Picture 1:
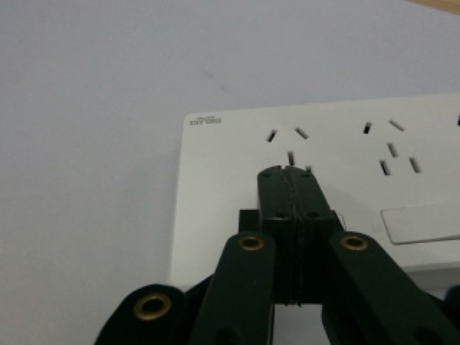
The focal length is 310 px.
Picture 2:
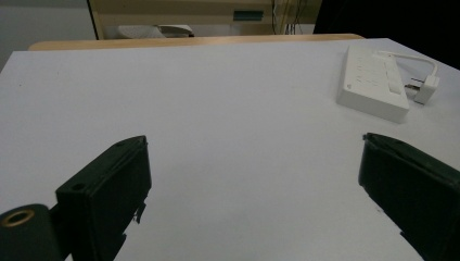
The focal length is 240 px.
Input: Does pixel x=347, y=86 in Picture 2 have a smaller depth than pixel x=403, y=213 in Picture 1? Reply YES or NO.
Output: NO
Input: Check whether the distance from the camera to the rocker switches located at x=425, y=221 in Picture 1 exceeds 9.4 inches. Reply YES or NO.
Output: NO
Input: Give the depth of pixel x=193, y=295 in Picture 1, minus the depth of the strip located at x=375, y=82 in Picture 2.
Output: -11.2 inches
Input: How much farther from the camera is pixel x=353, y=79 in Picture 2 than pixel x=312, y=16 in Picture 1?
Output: 3.9 inches
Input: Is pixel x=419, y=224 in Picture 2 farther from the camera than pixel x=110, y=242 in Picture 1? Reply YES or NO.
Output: NO
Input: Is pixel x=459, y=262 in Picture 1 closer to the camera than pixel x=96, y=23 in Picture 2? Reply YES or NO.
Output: YES
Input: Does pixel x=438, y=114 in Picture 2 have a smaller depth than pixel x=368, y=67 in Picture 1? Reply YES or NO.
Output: NO
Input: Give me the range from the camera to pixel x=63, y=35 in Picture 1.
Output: approximately 10.5 inches
